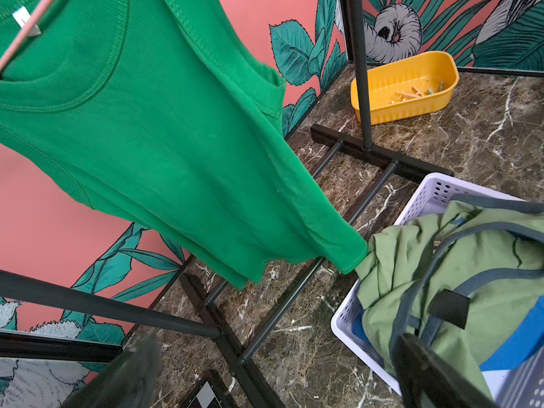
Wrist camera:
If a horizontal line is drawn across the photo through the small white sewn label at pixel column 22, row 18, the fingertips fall below it.
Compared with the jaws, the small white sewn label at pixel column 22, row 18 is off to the left.
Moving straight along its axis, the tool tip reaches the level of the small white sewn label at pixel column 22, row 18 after 0.171 meters.
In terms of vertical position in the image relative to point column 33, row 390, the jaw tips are further up.
